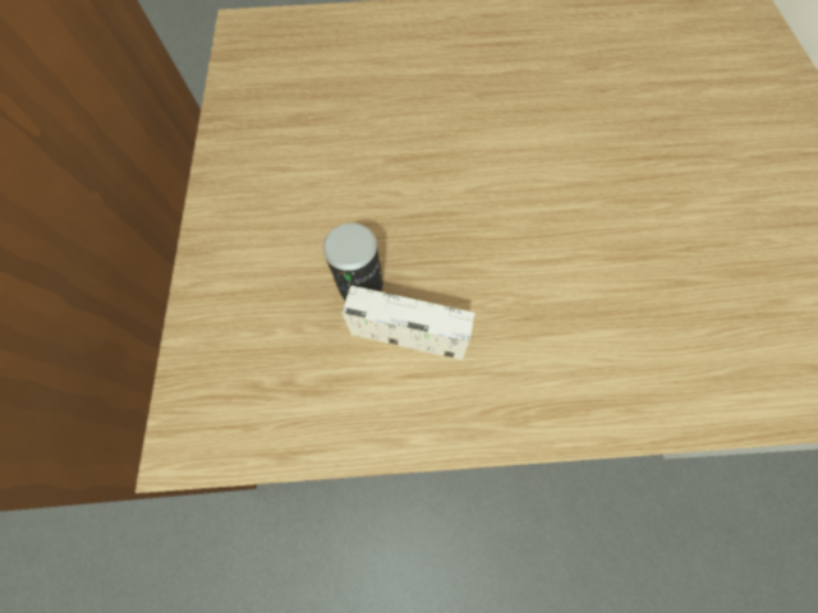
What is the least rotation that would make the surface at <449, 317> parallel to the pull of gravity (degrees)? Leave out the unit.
90
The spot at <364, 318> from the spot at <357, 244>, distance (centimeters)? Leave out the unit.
9.0
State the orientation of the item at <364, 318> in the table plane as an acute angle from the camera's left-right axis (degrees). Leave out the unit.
14
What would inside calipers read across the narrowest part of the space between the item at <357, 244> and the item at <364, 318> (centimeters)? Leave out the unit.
0.5
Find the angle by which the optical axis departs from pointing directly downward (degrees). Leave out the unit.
23
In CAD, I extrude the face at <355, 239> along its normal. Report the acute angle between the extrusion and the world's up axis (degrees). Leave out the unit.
0
